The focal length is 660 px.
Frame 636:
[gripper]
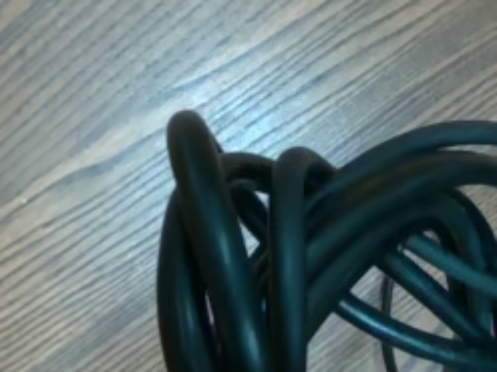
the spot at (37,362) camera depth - 11.9 inches
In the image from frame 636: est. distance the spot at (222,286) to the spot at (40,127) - 10.2 inches
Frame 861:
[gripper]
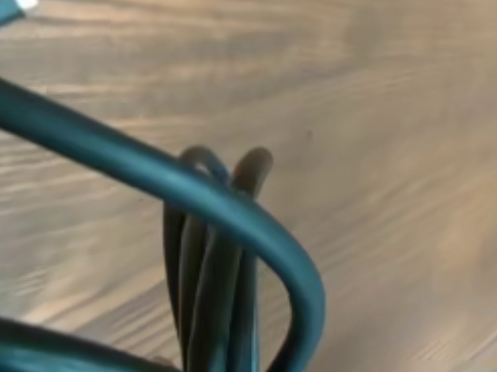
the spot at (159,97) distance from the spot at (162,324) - 4.6 inches
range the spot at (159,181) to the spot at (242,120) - 10.2 inches
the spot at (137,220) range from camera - 12.0 inches
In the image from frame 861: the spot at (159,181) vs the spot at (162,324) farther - the spot at (162,324)
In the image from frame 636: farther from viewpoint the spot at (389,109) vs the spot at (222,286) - the spot at (389,109)
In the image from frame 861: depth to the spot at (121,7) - 10.8 inches
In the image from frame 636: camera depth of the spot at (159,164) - 12.6 inches
